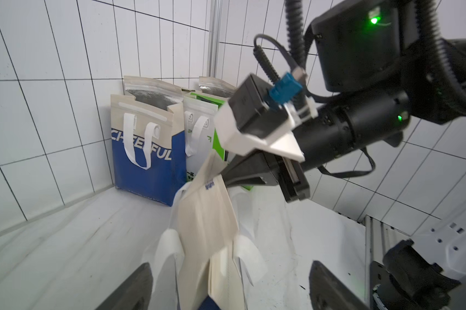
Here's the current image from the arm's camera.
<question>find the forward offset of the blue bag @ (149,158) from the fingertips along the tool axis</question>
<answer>371 millimetres</answer>
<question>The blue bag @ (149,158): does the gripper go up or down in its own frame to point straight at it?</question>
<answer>Down</answer>
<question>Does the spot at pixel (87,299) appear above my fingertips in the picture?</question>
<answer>No</answer>
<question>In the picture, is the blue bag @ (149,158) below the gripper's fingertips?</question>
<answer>No</answer>
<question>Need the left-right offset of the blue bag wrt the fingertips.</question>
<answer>Left: 192 millimetres</answer>
